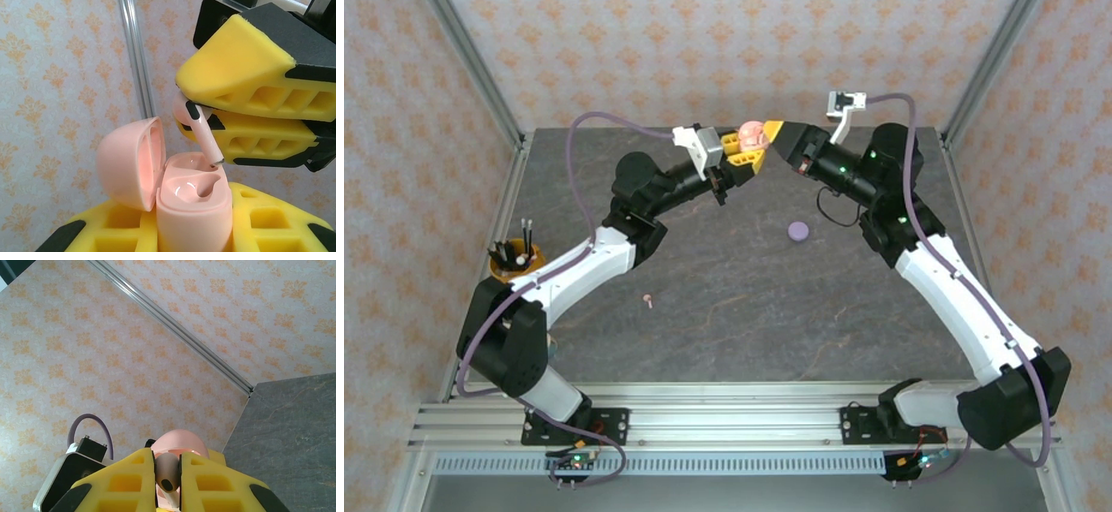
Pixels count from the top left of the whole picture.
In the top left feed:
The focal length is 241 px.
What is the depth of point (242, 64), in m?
0.082
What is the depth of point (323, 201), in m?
0.641
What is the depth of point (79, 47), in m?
0.581
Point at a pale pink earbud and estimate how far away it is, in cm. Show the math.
Pixel: (202, 133)
Endpoints: (178, 92), (218, 148)
Size in pixels = √((218 − 178)² + (148 − 92)²) = 69 px
True size ≈ 2.6 cm
Depth = focal length × true size / size in pixels = 241 × 2.6 / 69 = 9.1 cm
